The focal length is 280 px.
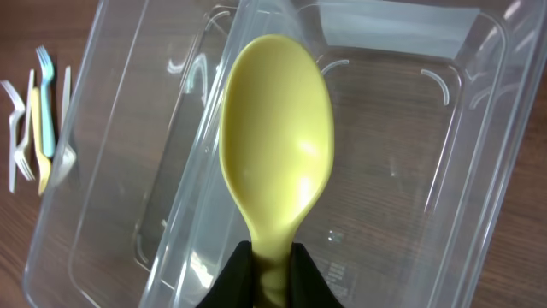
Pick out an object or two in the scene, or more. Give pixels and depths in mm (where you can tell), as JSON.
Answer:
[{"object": "spoon bowl", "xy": [278, 145]}, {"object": "container", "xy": [410, 171], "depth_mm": 204}]

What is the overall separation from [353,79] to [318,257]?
148mm

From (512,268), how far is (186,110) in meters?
0.296

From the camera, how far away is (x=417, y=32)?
0.169m

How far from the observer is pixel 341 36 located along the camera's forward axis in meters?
0.211

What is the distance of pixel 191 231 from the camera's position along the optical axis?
0.921ft

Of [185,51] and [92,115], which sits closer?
[185,51]

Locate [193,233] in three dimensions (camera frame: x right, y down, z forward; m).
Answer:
(-0.078, 0.082, 0.279)

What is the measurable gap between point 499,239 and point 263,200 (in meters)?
0.184

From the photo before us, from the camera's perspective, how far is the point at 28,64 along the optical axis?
42.4cm

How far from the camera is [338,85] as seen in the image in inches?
9.02

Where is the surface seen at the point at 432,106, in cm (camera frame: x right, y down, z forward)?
(11.8, -3.4, 20.1)

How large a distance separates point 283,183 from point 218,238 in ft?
0.656

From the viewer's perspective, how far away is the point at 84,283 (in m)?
0.339

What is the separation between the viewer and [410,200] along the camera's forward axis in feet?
0.667

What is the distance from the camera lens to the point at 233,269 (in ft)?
0.233

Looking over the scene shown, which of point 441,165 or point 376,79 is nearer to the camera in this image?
point 441,165

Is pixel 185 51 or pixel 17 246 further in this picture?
pixel 17 246
